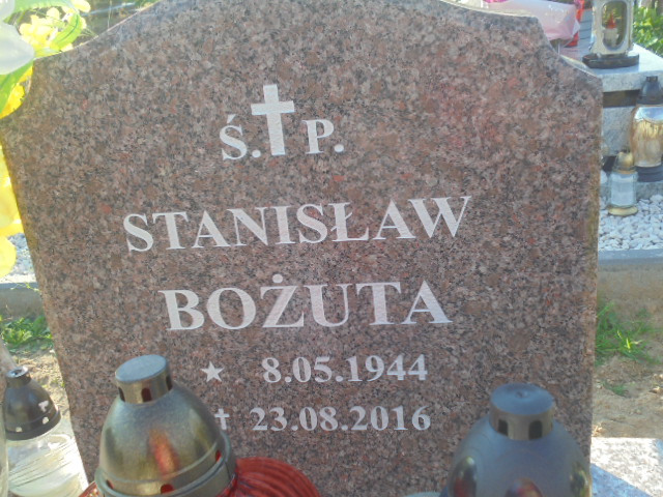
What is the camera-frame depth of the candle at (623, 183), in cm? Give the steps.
Edge pixels: (623, 150), (622, 216)
Real size across the view ≈ 17.4 cm
Size in pixels = √((623 - 622)² + (216 - 150)²) = 66 px
Focal length ≈ 730 px
Distance = focal length · real size / size in pixels = 730 · 17.4 / 66 = 192.5 cm
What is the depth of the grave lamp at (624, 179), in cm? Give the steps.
Edge pixels: (622, 150), (622, 216)
Real size across the view ≈ 17.4 cm
Size in pixels = 216 - 150 = 66 px
Distance = focal length · real size / size in pixels = 730 · 17.4 / 66 = 192.5 cm
